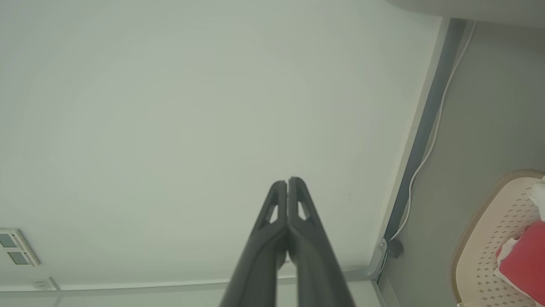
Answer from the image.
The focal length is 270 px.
**Question:** The point at x=336, y=135 and the point at x=65, y=284: which one is nearer to the camera?
**Answer:** The point at x=336, y=135.

**Question:** Which would the camera see as farther away: the point at x=68, y=53 or the point at x=228, y=221?
**Answer:** The point at x=228, y=221.

**Question:** Which of these two is further from the camera: the point at x=349, y=10, the point at x=507, y=194?
**Answer:** The point at x=349, y=10.

**Question:** How far from the camera would you say the point at x=39, y=214 is?
**Answer:** 85.3 centimeters.

**Question:** Compute the norm of the vector from the point at x=65, y=284 to the point at x=507, y=194.
**Answer:** 136.6 centimeters.

